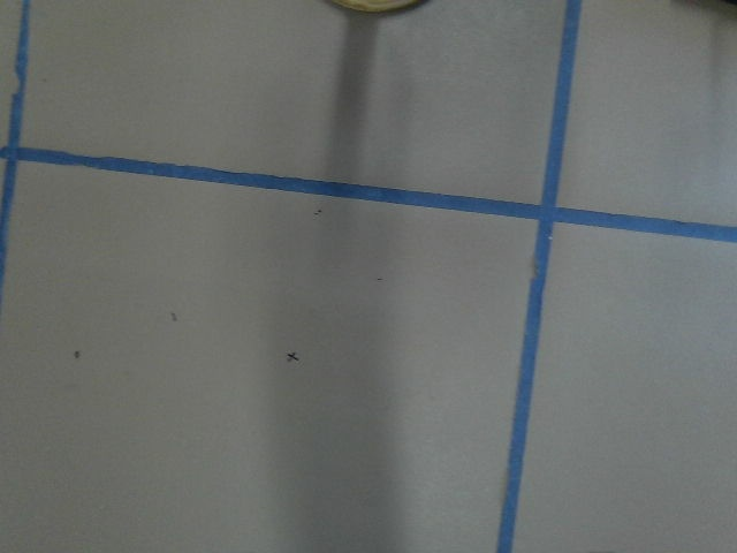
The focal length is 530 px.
Prompt: For this image, determine the depth of the point at 115,150. Answer in inches.
Response: 15.7 inches

Prompt: What's the 3D distance the point at 439,172 to the point at 453,400, in inches?
Response: 6.4 inches

Prompt: Estimate how far from the lens the point at 203,31 is. Answer in inches.
Response: 15.4 inches

Prompt: What's the camera depth reading for the point at 688,29, in inches?
Response: 14.1 inches

Prompt: I need to know: is the point at 439,172 over 27 inches from the camera? Write 1 for yes and 0 for no.
Response: 0

Prompt: I need the actual distance from the point at 203,31 to the point at 688,29, not the on-screen one. Answer in inches.
Response: 13.4 inches

